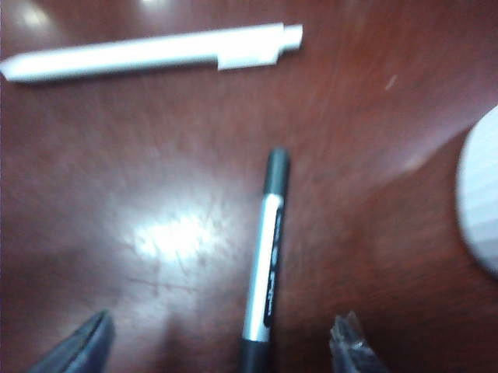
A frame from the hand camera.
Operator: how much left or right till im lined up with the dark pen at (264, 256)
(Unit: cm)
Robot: right: 1.3
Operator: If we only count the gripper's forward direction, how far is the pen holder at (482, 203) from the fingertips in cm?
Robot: 4.8
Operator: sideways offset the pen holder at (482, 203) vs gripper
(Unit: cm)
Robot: right: 9.2
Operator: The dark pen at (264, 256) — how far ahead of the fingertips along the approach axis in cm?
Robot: 4.6
